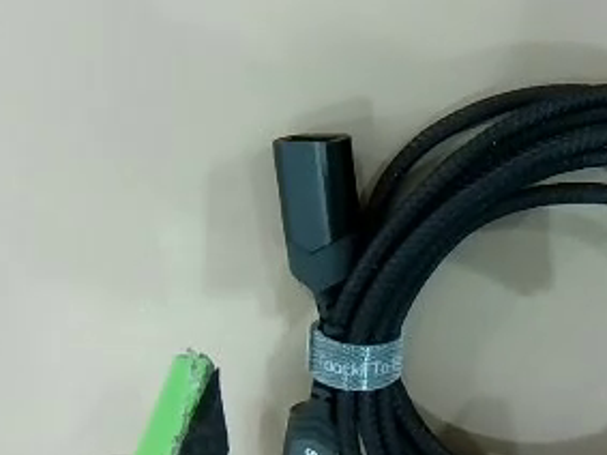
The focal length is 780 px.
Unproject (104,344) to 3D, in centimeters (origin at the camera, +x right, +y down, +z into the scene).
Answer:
(-5.1, 3.0, 19.2)

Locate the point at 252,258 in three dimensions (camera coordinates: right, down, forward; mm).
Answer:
(-12, 7, 183)

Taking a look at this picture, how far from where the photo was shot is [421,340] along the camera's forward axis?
18.4cm

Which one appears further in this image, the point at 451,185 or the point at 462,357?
the point at 462,357

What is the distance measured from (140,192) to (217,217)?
0.020 m

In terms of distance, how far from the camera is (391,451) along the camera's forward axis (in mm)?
175

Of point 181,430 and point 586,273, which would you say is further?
point 586,273

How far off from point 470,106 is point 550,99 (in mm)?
19

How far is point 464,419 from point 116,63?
4.71 inches

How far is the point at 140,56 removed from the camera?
0.577 feet

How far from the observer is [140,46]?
175 millimetres

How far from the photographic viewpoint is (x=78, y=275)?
0.620 feet

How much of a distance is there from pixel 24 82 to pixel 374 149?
0.282 feet

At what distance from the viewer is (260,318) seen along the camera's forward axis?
7.34 inches

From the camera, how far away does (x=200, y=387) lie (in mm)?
129

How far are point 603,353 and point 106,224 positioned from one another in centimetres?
12.5

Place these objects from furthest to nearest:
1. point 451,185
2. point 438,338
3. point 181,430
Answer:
point 438,338 → point 451,185 → point 181,430

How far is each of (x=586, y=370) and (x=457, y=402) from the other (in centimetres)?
3.3

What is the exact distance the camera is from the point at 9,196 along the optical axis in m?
0.186

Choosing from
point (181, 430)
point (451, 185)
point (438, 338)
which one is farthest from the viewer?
point (438, 338)

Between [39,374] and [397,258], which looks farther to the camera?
[39,374]

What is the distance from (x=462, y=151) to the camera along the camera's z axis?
0.159m

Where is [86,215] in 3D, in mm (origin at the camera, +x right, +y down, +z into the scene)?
(-53, -2, 185)
